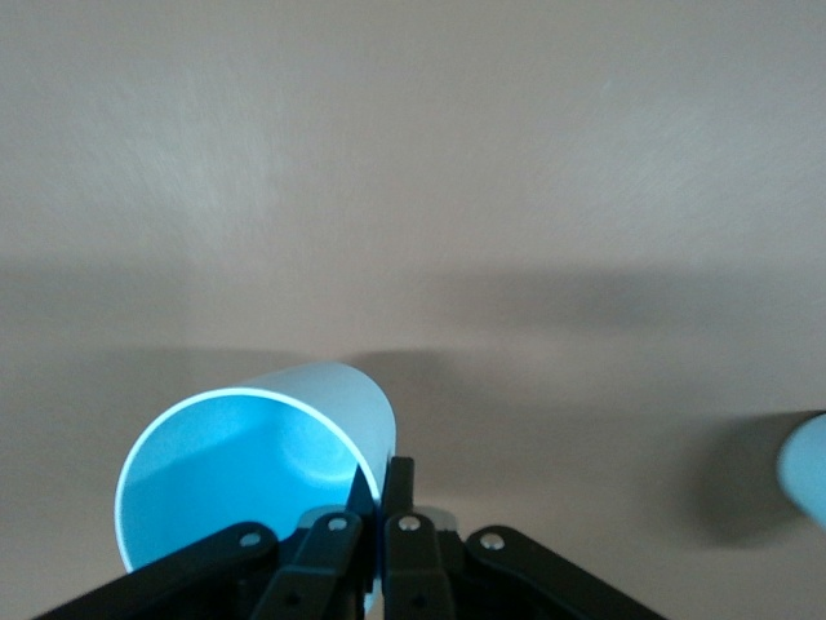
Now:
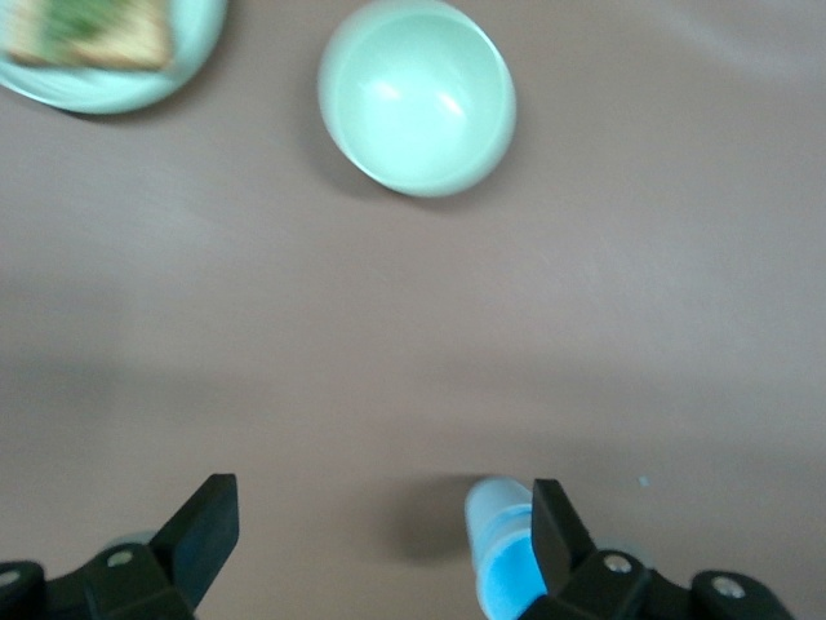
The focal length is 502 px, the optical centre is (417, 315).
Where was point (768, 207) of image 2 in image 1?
out of view
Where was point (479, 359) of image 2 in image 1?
[791, 217]
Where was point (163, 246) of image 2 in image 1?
[224, 89]
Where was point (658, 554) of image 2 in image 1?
out of view
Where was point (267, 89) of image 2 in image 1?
out of view
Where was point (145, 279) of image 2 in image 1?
[204, 155]
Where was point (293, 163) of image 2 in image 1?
out of view
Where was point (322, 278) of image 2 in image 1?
[507, 107]
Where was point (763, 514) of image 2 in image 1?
out of view
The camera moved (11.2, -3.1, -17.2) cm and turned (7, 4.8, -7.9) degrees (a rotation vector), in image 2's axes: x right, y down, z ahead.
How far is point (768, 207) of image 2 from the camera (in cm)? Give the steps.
Match in image 1: out of view, so can't triangulate
Depth: about 44.9 cm
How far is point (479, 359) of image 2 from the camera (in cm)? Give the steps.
Match in image 1: (791, 217)
Lens distortion: small
Corrected for the turn = (791, 217) rotated by (-7, -4.8, 7.9) degrees = (731, 329)
Disparity in x = 731 - 479 = 252 px
Pixels from centre = 731 - 417 = 314 px
Depth = (focal length * move right - pixels from centre * move ahead) / disparity = (502 * 11.2 - 314 * (-17.2)) / 252 = (5622.4 - (-5400.8)) / 252 = 11023.2 / 252 = 43.7 cm
